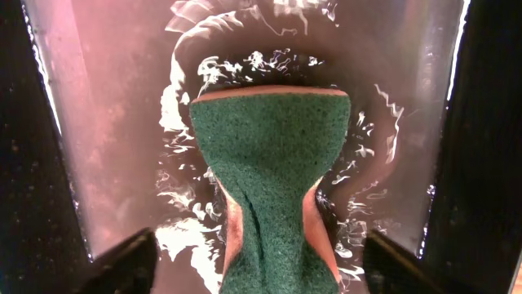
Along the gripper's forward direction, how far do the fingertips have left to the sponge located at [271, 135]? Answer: around 1.0 centimeters
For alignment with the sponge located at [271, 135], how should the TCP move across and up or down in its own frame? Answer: right: 0.4 centimeters and up: 3.8 centimeters
